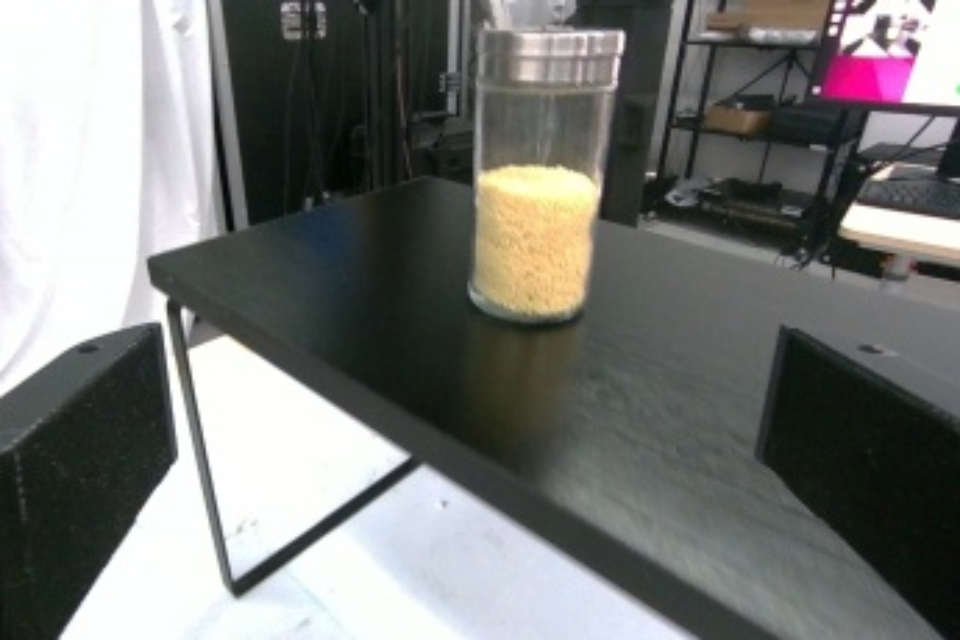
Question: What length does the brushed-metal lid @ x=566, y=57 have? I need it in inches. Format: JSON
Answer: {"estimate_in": 1.7}

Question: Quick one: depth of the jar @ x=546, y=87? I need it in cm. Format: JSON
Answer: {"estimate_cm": 18.9}

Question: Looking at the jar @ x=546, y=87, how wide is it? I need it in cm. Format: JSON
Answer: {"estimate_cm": 4.4}

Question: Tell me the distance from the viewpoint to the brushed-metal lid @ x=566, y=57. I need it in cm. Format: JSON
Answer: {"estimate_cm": 18.4}

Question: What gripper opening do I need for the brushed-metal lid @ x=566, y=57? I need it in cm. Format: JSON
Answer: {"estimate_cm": 1.5}

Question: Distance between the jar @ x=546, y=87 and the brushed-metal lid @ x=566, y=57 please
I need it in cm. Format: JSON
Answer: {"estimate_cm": 1.0}

